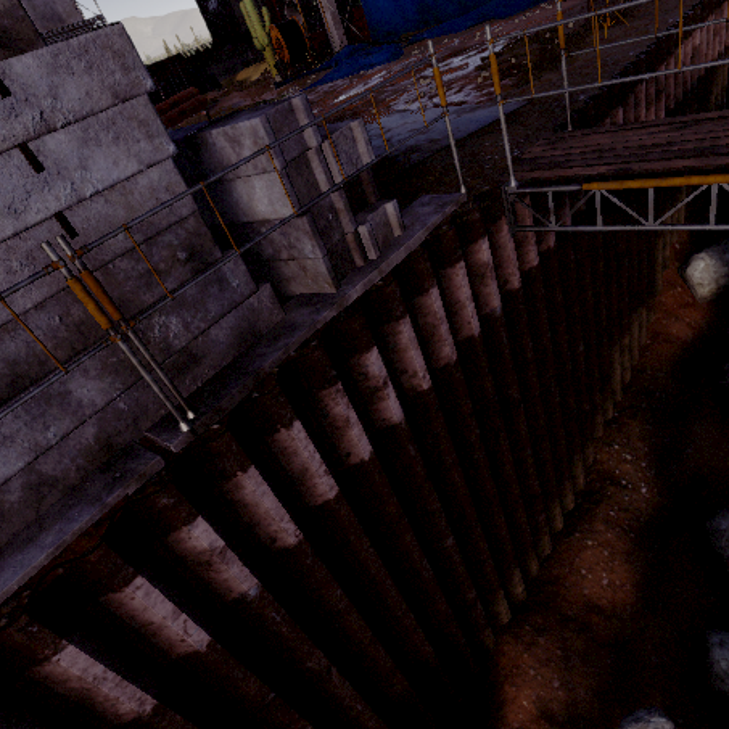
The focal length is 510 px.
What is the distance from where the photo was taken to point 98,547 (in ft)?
10.2

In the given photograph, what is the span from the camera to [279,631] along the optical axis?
4.29 m

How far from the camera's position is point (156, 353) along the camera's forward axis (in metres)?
3.92

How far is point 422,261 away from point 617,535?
21.8 ft

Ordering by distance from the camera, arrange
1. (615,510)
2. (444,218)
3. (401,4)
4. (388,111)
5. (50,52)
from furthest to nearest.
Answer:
(401,4)
(388,111)
(615,510)
(444,218)
(50,52)

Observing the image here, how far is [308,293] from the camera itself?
195 inches

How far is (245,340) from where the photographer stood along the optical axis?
4460mm

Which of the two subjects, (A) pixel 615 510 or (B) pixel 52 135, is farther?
(A) pixel 615 510

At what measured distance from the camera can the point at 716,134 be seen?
4698 mm

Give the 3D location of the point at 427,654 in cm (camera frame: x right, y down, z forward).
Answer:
(79, 363, 609)

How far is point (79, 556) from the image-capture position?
3.11 metres

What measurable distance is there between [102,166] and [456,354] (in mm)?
3507

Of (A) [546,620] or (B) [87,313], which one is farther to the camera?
(A) [546,620]

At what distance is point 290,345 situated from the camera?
4275mm

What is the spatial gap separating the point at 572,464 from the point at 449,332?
5087 millimetres

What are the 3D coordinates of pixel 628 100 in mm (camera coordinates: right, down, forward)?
(4019, -3960, 7871)

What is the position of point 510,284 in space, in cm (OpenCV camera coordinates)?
(179, -95, 623)

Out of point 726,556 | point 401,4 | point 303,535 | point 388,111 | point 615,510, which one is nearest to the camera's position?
point 303,535

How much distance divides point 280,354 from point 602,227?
3455 millimetres

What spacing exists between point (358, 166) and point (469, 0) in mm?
21123

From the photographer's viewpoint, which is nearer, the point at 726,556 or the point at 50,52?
the point at 50,52

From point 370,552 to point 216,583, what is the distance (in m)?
1.64

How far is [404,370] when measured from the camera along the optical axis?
5081 millimetres
